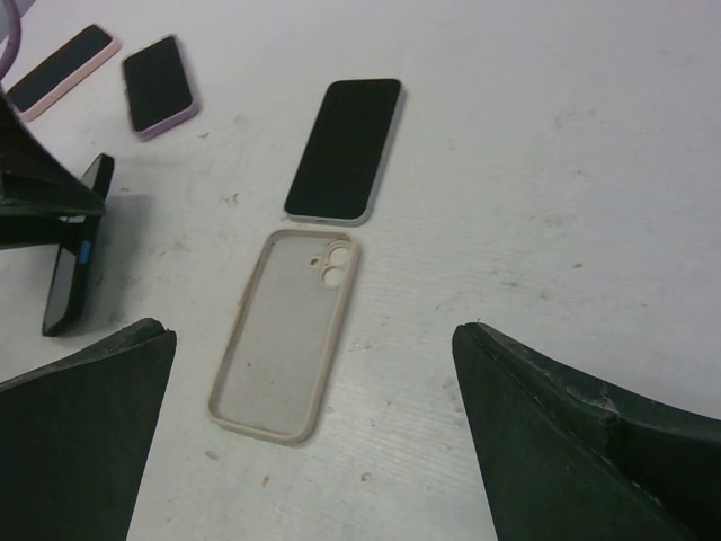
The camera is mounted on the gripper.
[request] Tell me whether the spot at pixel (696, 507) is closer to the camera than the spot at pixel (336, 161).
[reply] yep
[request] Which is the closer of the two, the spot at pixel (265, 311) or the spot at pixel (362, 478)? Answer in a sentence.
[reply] Of the spot at pixel (265, 311) and the spot at pixel (362, 478), the camera is closer to the spot at pixel (362, 478).
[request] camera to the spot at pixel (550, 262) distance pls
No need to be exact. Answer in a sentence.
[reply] The range from the camera to the spot at pixel (550, 262) is 325 millimeters.
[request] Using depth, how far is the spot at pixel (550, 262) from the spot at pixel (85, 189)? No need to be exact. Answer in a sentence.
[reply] The estimated distance from the spot at pixel (85, 189) to the spot at pixel (550, 262) is 343 millimeters.
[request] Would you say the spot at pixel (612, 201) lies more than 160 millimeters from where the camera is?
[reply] yep
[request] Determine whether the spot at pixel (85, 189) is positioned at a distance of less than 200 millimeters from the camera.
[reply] nope
